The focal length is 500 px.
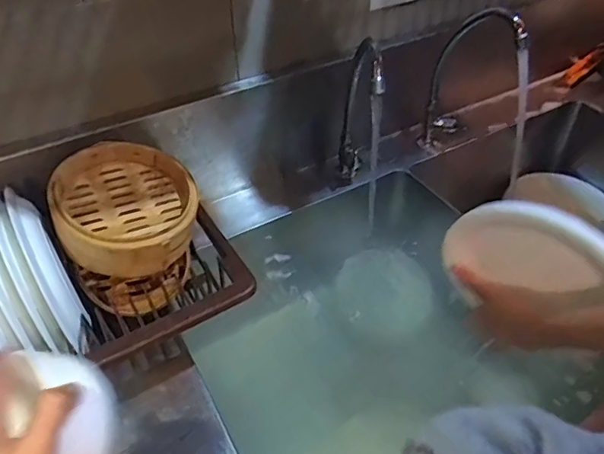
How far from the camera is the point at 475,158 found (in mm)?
1426

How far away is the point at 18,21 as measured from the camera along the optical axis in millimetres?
623

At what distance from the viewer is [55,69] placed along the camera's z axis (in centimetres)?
66.8

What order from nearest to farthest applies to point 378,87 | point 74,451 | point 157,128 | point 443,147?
point 74,451, point 378,87, point 157,128, point 443,147

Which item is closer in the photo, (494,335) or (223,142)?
(494,335)

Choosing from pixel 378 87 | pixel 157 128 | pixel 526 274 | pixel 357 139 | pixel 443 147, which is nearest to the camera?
pixel 526 274

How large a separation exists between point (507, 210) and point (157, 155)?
455mm

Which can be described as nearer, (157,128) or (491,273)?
(491,273)

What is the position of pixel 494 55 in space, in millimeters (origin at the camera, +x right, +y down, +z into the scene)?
(419, -372, 1099)

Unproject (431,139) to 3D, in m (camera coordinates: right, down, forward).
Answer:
(0.269, -0.181, 1.045)

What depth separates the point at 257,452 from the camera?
2.630ft

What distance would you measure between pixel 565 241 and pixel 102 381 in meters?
0.472

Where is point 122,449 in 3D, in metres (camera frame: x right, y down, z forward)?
(-0.206, 0.255, 0.579)

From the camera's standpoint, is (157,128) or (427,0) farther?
(427,0)

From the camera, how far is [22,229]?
53.9cm

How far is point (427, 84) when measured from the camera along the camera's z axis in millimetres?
944

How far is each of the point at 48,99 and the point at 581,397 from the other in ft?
2.619

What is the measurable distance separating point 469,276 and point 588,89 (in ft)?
2.737

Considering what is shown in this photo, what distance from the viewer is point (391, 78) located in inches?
37.95

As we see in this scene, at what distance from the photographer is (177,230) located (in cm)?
63.0

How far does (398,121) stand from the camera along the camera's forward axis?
1.030m

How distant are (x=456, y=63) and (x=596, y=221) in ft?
1.600

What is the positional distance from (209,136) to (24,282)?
1.313 ft
